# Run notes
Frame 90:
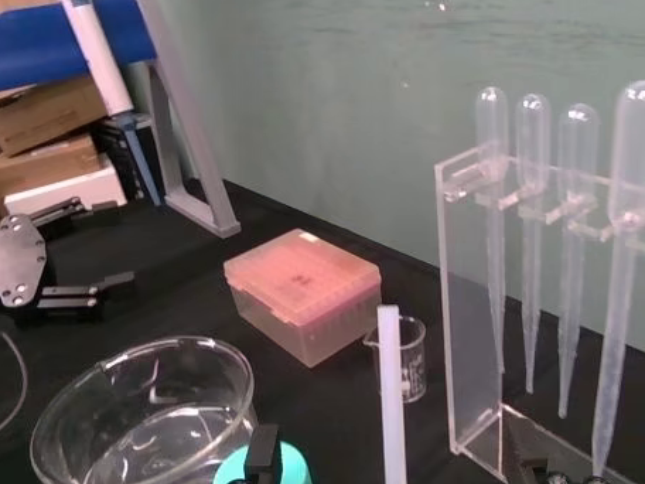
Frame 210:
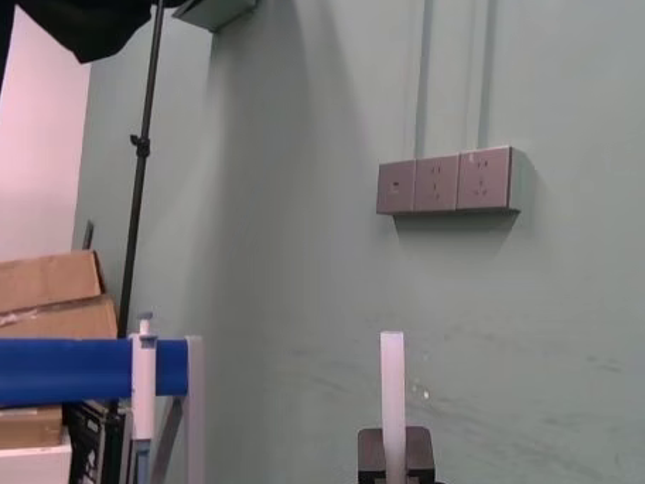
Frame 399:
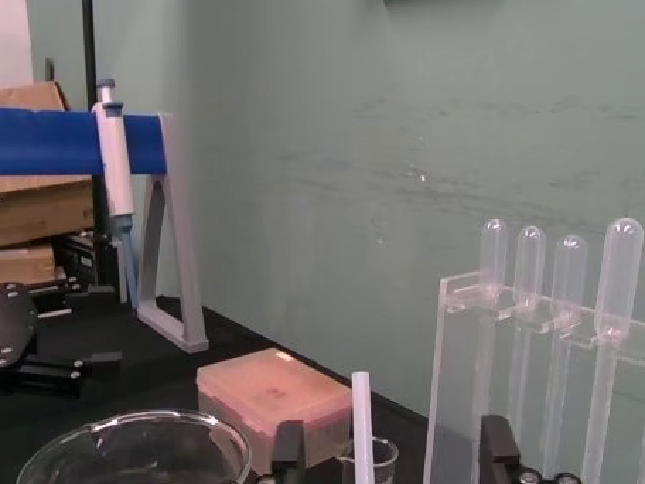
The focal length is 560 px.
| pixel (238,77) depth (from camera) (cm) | 118 |
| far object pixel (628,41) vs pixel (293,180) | pixel (293,180) |
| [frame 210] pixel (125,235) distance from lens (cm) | 206 |
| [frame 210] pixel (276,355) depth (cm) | 121 |
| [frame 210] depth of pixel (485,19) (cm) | 84 |
